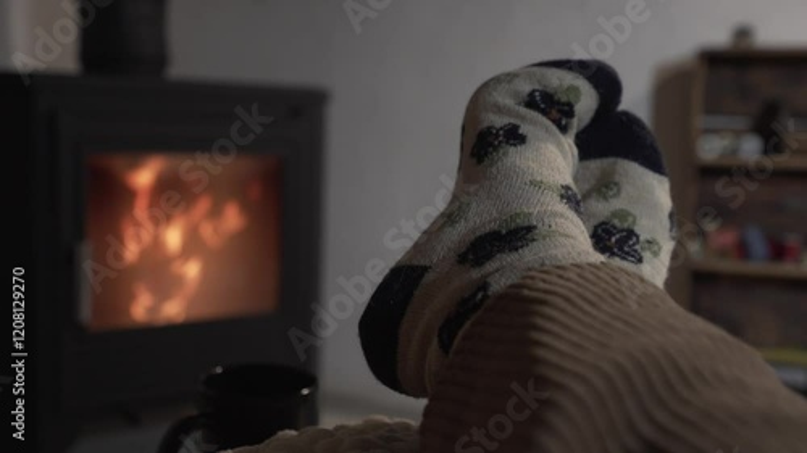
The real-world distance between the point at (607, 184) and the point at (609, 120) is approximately 6 centimetres.
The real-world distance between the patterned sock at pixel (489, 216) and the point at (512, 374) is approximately 15 centimetres.
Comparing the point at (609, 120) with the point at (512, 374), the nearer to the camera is the point at (512, 374).
